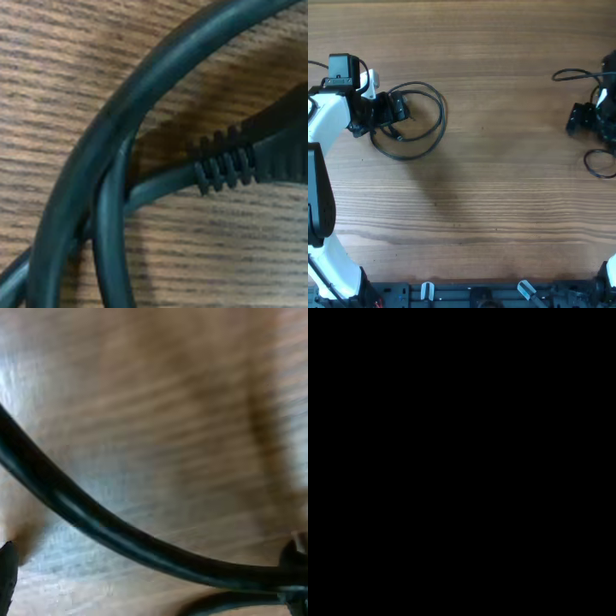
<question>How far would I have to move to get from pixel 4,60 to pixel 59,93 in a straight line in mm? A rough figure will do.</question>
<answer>10 millimetres</answer>
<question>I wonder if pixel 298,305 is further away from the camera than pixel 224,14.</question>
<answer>Yes</answer>
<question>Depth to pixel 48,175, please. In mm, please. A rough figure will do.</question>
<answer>104 millimetres</answer>
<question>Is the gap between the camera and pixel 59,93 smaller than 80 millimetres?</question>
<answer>No</answer>
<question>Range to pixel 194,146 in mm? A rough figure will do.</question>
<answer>106 millimetres</answer>
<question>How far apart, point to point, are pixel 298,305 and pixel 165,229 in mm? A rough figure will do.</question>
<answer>36 millimetres</answer>
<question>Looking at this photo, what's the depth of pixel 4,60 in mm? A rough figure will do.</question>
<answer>100 millimetres</answer>
